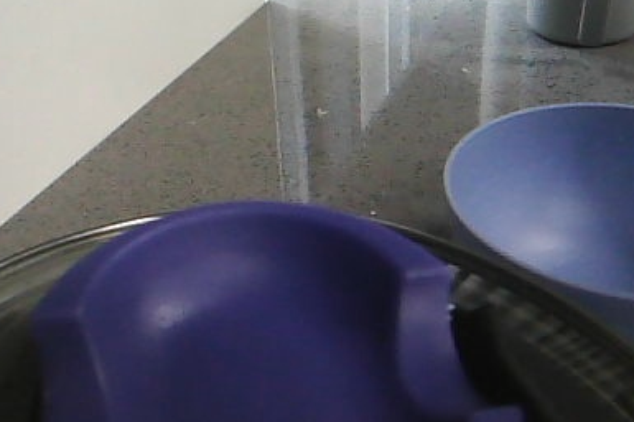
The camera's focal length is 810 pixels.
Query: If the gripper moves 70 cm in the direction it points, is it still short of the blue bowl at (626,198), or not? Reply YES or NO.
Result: NO.
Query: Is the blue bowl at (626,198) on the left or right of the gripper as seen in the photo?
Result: Right.
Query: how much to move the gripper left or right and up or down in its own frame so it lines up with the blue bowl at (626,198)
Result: Right by 19.3 cm, down by 11.0 cm.
